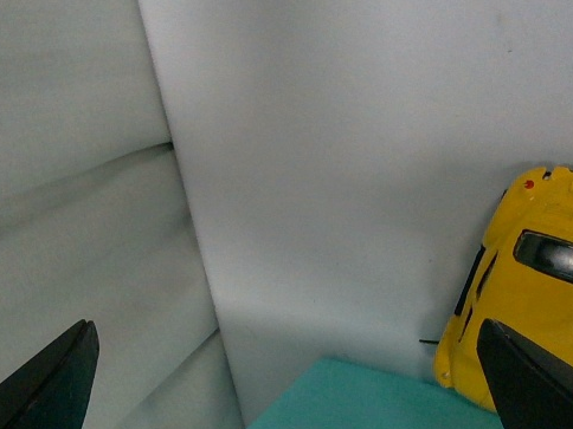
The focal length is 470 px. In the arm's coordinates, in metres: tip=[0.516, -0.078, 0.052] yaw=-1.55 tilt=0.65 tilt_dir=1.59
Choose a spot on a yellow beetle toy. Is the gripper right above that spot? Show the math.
Yellow beetle toy: pixel (546, 277)
Spot straight below the gripper: (451, 155)
Offset right in the image ≈ 0.046 m
Offset up in the image ≈ -0.019 m
Image right, in the arm's axes = (cos(yaw), sin(yaw)) = (cos(-1.55), sin(-1.55)) = (0.021, -1.000)
Image up, in the arm's axes = (-sin(yaw), cos(yaw)) = (1.000, 0.021)
Move = offset right × image right + offset up × image up = 0.046 × (0.021, -1.000) + (-0.019) × (1.000, 0.021) = (-0.018, -0.046) m
Goal = tip + move = (0.516, -0.078) + (-0.018, -0.046) = (0.498, -0.124) m
Length of the move = √((-0.018)² + (-0.046)²) = 0.049 m
Lined up (within 0.02 m)? 0.049 ≥ 0.02, so no
